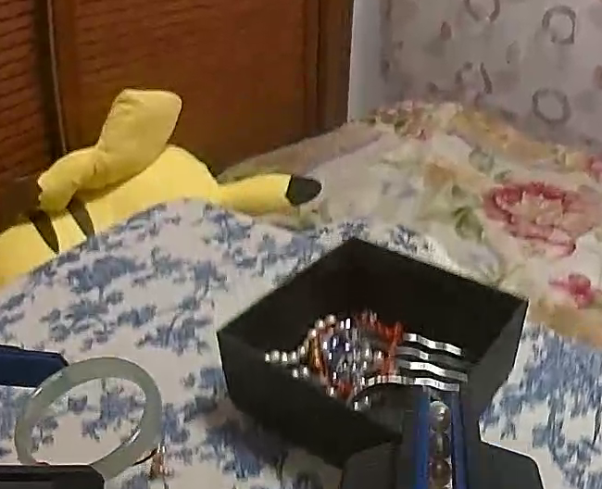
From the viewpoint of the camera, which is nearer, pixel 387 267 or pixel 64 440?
pixel 64 440

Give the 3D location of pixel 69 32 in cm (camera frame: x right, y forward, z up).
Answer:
(-41.6, 88.4, 35.6)

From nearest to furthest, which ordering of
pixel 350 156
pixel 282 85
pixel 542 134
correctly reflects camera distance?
pixel 350 156, pixel 282 85, pixel 542 134

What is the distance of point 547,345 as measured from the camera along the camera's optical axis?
13.86 inches

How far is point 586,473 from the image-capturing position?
0.860 ft

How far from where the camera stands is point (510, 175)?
127.9 cm

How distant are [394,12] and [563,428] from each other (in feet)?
7.37

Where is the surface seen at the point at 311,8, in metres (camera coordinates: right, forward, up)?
(0.004, 1.360, 0.591)

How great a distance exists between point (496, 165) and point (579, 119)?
0.87 m

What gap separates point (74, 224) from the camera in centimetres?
72.9

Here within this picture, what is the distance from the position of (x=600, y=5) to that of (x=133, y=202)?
176.0 cm

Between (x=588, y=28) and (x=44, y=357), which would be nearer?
(x=44, y=357)

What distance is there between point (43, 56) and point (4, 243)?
40.2 centimetres

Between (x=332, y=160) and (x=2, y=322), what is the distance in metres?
0.90

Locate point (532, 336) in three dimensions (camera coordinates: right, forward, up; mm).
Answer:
(155, 362, -63)

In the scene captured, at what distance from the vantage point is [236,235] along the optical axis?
0.51 metres

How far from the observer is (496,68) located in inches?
80.94

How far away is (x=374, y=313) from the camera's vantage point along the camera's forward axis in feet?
1.25

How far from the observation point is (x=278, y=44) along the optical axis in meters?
1.32

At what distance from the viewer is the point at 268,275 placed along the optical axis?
449mm

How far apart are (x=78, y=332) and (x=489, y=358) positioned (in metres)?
0.29

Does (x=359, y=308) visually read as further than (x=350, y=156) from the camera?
No

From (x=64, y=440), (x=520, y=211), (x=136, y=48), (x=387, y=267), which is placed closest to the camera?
(x=64, y=440)
